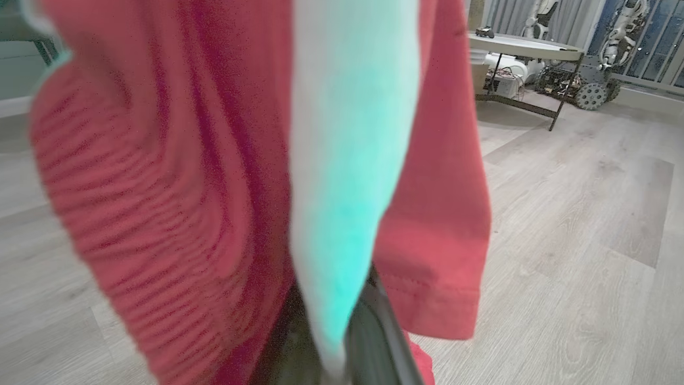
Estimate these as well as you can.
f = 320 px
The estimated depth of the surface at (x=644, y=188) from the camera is 1.43 m.
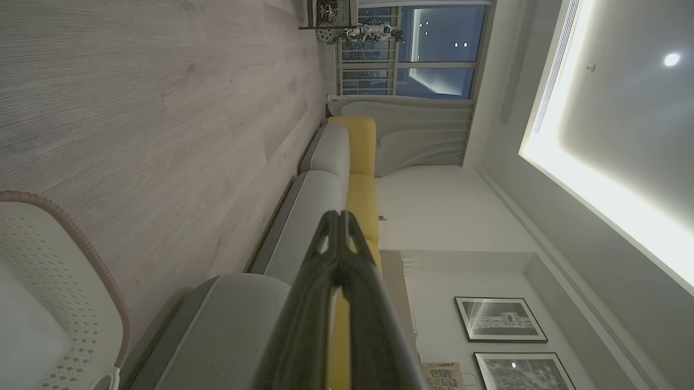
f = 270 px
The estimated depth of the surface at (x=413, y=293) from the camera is 2.32 m.
